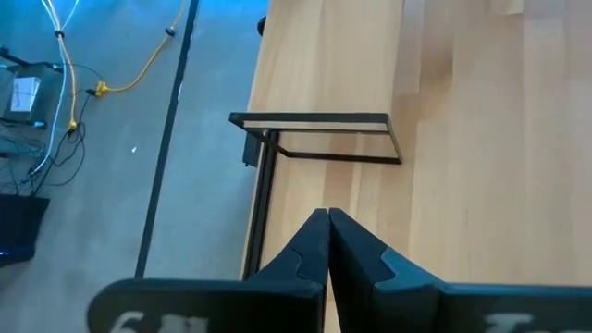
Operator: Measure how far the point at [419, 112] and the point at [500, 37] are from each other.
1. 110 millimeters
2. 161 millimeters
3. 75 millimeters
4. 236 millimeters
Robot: 2.
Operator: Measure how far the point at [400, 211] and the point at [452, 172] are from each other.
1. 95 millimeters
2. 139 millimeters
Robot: 1.
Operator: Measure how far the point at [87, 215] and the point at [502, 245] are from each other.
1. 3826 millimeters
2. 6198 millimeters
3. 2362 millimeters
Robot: 3.
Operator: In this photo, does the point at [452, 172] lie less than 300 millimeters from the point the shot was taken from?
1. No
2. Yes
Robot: 1.
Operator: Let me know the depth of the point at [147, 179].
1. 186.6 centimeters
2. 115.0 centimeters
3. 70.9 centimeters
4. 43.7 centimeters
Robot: 1.
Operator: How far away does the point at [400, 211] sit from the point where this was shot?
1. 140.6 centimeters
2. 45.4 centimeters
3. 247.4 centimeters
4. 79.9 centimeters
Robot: 2.
